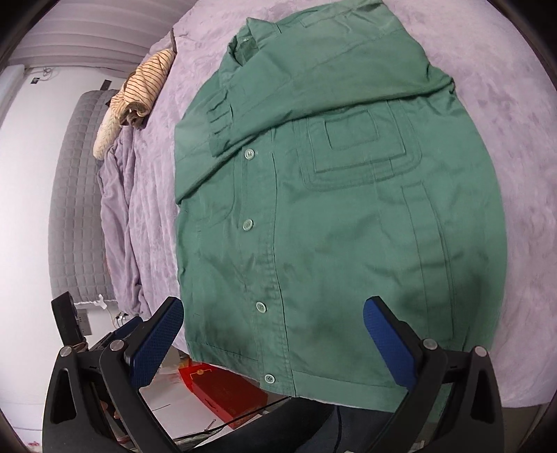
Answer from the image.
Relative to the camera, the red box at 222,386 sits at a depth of 111.8 cm.
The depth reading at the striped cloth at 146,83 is 59.2 cm.
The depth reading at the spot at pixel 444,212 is 13.7 cm.
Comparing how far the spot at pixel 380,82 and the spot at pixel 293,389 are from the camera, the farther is the spot at pixel 293,389.
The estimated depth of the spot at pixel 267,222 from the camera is 25.7 cm.
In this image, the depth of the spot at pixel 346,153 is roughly 20.2 cm.
